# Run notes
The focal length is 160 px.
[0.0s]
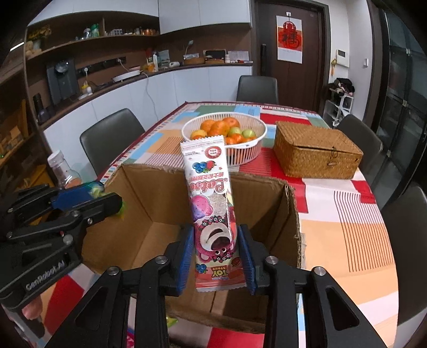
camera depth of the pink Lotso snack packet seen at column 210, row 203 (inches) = 4.6
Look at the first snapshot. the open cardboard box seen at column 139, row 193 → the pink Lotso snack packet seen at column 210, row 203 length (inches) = 7.0
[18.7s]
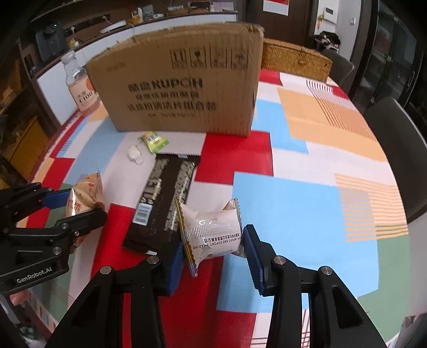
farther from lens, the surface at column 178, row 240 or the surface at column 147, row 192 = surface at column 147, row 192
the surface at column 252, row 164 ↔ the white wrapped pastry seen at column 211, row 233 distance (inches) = 5.2
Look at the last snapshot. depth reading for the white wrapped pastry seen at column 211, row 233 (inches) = 3.8
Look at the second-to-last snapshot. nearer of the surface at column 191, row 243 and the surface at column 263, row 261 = surface at column 263, row 261
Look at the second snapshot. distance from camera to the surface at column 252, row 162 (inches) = 8.2
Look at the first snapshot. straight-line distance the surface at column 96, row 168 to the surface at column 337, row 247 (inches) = 36.4
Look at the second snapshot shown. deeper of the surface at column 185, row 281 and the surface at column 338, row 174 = surface at column 338, row 174
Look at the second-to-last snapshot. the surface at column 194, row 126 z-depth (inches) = 21.0
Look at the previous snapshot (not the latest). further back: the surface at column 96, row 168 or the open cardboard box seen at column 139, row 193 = surface at column 96, row 168
